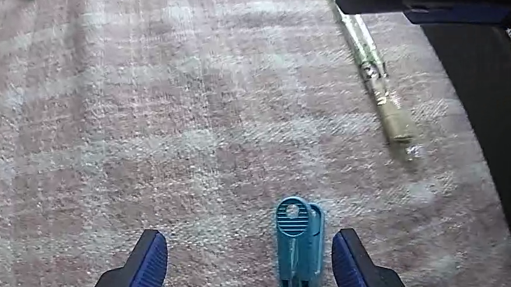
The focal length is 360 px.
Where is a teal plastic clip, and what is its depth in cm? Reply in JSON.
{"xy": [300, 221], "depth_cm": 11.9}
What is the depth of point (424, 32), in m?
0.201
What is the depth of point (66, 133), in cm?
15.0
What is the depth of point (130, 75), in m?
0.166
